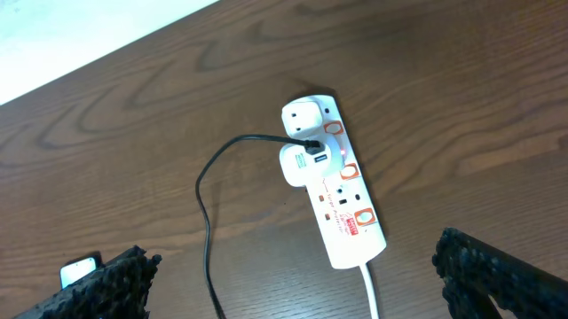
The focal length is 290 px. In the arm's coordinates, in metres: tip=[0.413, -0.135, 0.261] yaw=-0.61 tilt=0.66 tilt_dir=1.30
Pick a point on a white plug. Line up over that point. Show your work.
White plug: pixel (302, 166)
Spot straight below the gripper: (336, 228)
Error right in the image ≈ -0.032 m
Error up in the image ≈ 0.068 m
Image right, in the arm's axes = (cos(yaw), sin(yaw)) = (cos(-0.61), sin(-0.61)) = (0.820, -0.573)
Image up, in the arm's axes = (-sin(yaw), cos(yaw)) = (0.573, 0.820)
Move = error right × image right + error up × image up = -0.032 × (0.820, -0.573) + 0.068 × (0.573, 0.820) = (0.013, 0.074) m
Target = tip + move = (0.413, -0.135) + (0.013, 0.074) = (0.426, -0.061) m
Distance to move = √(0.013² + 0.074²) = 0.075 m
Lined up before moving (within 0.02 m)? 0.075 ≥ 0.02, so no
